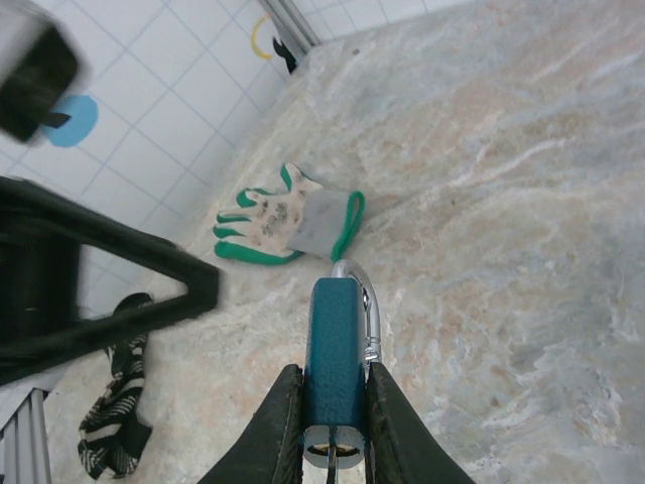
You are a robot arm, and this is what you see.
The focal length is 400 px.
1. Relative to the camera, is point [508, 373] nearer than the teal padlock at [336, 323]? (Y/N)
N
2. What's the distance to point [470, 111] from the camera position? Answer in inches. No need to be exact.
Maybe 14 inches.
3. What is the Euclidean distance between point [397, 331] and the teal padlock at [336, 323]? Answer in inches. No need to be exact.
My estimate is 8 inches.
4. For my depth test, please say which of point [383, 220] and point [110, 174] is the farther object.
point [110, 174]
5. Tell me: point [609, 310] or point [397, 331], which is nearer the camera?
point [609, 310]
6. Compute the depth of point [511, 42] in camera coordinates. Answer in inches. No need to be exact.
15 inches.
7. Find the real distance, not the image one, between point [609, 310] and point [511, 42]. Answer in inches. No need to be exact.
Best guess: 11 inches.
